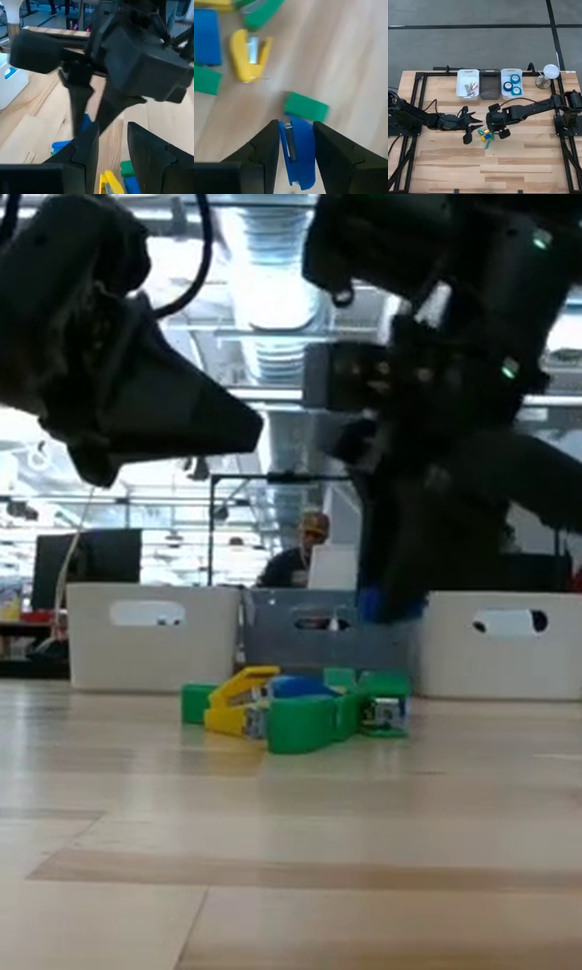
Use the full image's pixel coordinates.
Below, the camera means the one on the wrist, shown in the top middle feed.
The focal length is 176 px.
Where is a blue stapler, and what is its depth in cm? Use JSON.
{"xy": [299, 156], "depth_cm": 9.4}
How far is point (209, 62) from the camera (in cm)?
12.4
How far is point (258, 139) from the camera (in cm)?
7.8
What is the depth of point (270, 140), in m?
0.078
